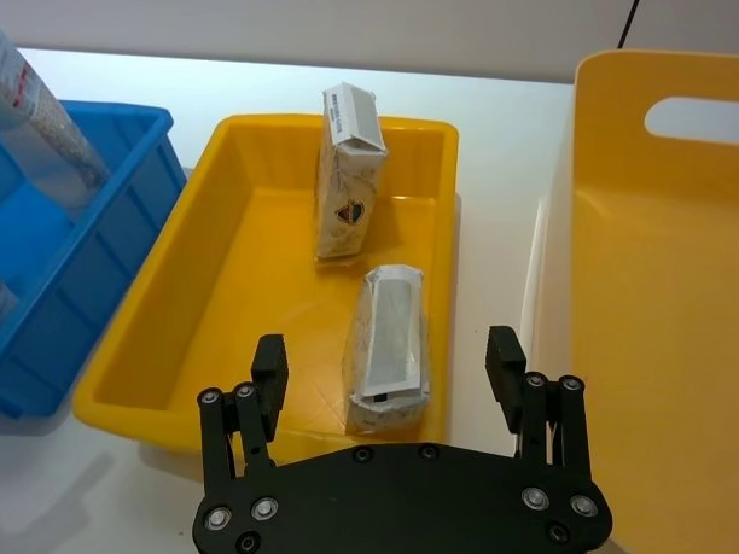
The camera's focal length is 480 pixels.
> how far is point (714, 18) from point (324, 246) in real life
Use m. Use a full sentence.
Point (324, 246) and point (714, 18) sit about 0.407 metres from each other.
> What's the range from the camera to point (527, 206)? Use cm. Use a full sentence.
In this image, the depth of point (527, 206) is roughly 38.7 centimetres.
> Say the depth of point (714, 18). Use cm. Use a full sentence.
The distance from the camera to point (714, 18) is 41.9 centimetres.
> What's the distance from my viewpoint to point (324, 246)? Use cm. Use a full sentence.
The estimated depth of point (324, 246) from the camera is 33.8 centimetres.
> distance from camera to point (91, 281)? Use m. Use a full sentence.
From the viewpoint of this photo, point (91, 281) is 0.312 metres away.
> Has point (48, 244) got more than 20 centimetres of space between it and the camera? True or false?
True.
